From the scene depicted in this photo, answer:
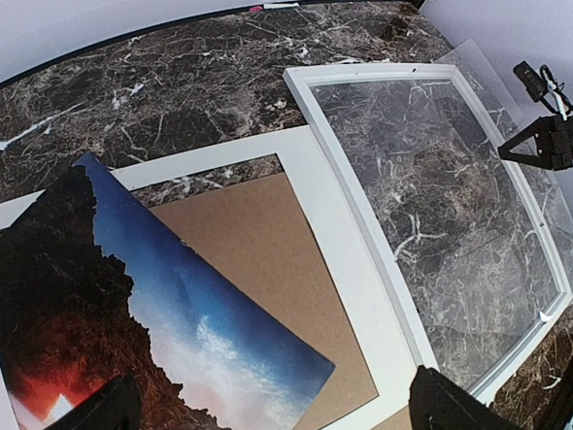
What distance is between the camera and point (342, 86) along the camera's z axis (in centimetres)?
39.6

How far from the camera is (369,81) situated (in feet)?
1.373

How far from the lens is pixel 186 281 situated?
0.258m

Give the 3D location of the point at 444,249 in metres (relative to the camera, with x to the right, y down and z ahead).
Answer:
(0.179, 0.039, 0.349)

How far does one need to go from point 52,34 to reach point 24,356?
13.83 inches

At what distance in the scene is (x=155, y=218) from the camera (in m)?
0.269

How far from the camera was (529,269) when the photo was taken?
0.389 m

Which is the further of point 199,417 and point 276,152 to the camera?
point 276,152

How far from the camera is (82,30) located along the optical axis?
0.312 meters

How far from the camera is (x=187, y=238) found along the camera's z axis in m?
0.272

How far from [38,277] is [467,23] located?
2.719ft

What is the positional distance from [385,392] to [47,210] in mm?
347

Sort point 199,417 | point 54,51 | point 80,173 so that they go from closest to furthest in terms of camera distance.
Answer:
point 199,417
point 80,173
point 54,51

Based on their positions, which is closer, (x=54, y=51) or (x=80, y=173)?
(x=80, y=173)

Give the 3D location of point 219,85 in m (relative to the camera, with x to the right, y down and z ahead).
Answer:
(-0.072, -0.142, 0.343)

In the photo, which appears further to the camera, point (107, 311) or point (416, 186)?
point (416, 186)

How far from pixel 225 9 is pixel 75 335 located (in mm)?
458

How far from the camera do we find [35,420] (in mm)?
176

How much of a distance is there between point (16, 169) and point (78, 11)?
201mm

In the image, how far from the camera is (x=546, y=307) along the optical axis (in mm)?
376

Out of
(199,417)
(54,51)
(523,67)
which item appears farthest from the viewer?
(523,67)

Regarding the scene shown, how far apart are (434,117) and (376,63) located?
11.3 cm

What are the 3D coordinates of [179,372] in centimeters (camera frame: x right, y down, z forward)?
(-8.2, 12.2, 23.0)
